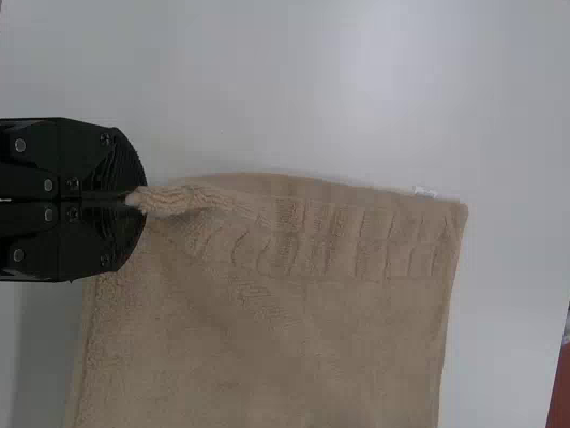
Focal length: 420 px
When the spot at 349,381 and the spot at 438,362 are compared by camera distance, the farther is the spot at 438,362.
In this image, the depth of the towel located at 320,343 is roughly 31.8 centimeters.
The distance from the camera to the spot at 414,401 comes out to 38.2 centimeters.
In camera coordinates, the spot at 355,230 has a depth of 32.2 centimeters.
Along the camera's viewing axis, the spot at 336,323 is 32.5 centimeters out.
